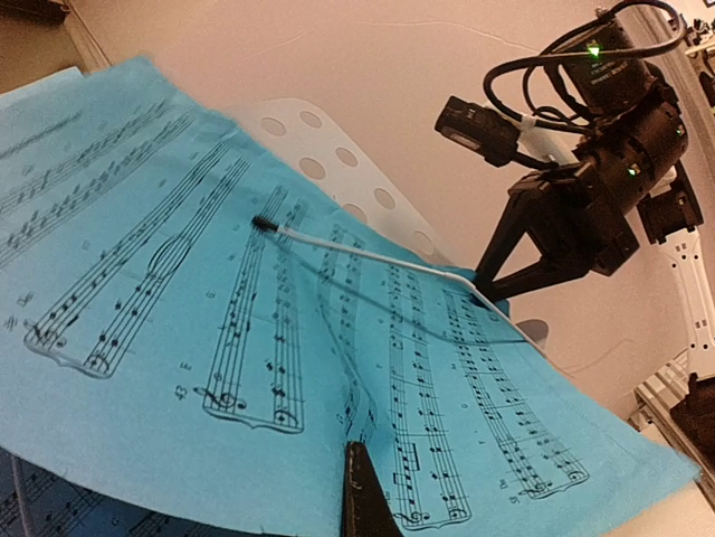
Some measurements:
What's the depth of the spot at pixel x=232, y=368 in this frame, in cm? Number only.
10.3
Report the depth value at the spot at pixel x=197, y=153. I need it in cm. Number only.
18.6
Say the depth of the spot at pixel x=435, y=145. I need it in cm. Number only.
48.7
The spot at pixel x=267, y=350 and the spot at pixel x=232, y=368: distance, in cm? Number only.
1.6
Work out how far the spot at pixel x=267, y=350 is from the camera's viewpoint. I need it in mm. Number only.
118
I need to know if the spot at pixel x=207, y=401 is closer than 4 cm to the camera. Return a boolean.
False
